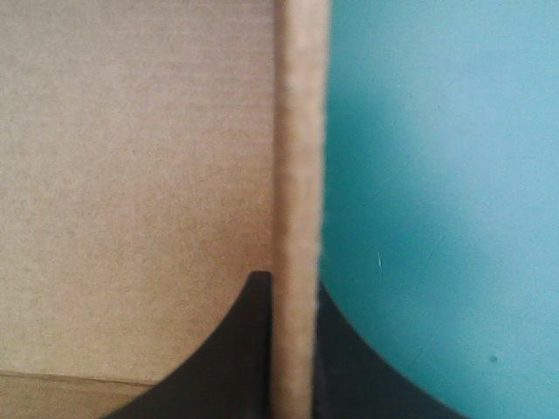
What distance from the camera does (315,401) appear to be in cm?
6.6

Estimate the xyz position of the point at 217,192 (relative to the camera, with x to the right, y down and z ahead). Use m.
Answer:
(-0.023, 0.001, 0.158)

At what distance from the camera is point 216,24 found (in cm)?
14.7

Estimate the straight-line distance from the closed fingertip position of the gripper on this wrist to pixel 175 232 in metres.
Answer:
0.059

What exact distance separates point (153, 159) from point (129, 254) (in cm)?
3.8

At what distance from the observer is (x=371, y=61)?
0.825 feet

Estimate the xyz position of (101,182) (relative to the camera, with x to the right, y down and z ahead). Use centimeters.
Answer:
(-6.6, -0.3, 16.1)

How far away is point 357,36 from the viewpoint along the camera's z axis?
25.4 centimetres

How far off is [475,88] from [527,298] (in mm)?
114

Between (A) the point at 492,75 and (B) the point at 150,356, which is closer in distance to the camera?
(B) the point at 150,356

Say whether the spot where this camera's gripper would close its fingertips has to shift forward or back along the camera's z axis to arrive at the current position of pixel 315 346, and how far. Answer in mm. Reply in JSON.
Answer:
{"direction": "back", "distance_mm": 41}

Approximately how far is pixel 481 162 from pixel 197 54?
16.4cm

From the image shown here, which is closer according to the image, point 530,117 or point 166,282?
point 166,282

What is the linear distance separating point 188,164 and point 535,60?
7.48 inches

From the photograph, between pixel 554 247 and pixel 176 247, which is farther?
pixel 554 247

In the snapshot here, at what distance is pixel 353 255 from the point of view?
0.831 feet

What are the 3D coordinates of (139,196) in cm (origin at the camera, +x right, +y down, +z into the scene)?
(-5.2, 0.3, 16.1)

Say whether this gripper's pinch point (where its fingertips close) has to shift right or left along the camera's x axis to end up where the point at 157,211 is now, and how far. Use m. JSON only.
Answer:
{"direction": "left", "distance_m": 0.047}

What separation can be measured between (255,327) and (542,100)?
0.211 meters

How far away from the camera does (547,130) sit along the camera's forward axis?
0.225m

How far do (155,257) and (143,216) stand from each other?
16 mm

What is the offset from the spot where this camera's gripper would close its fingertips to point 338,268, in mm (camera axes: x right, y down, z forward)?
(34, 15, 133)

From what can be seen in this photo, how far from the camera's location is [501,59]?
23.2cm

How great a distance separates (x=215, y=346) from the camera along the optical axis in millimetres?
81

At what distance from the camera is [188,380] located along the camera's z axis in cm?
6.9
